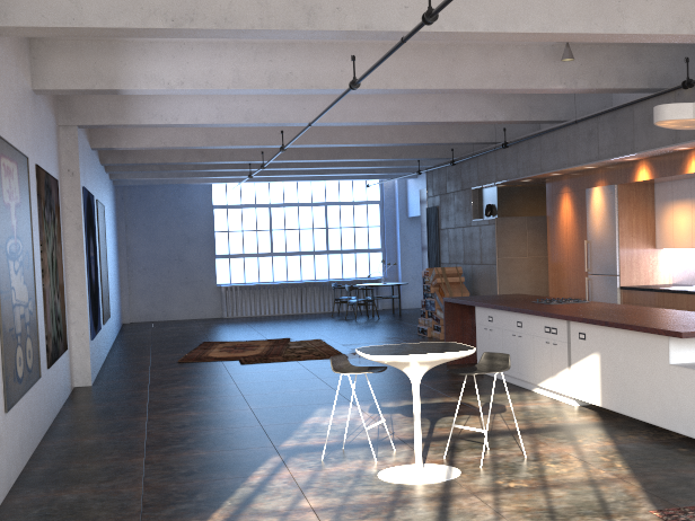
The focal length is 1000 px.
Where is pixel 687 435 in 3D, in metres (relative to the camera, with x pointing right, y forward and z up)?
(2.71, 7.80, -1.40)

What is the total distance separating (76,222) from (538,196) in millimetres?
7976

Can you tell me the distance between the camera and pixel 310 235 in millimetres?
27348

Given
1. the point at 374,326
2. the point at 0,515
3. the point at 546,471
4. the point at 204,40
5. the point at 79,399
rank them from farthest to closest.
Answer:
1. the point at 374,326
2. the point at 79,399
3. the point at 204,40
4. the point at 546,471
5. the point at 0,515

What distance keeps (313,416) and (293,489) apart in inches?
123

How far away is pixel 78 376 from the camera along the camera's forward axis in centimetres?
1351

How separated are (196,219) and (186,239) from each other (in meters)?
0.60

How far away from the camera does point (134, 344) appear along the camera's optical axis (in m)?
19.7

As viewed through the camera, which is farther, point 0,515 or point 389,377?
point 389,377

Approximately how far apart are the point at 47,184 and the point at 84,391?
2933 millimetres

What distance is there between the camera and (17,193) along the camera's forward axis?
8.88 m

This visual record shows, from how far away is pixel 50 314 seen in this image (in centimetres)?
1098

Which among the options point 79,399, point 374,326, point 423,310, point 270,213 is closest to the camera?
point 79,399

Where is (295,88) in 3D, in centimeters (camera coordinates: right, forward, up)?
(-57, 1103, 187)

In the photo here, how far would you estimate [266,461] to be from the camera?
26.6 ft

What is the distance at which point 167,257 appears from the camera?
2652 cm

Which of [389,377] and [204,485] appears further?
[389,377]

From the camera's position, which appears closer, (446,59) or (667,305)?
(446,59)

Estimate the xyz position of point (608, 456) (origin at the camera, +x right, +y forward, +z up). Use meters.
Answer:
(2.05, 7.70, -1.54)

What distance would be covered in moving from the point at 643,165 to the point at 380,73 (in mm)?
3874

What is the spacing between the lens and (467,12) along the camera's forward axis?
8358 millimetres

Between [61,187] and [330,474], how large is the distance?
23.6 ft

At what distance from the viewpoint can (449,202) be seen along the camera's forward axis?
19676mm
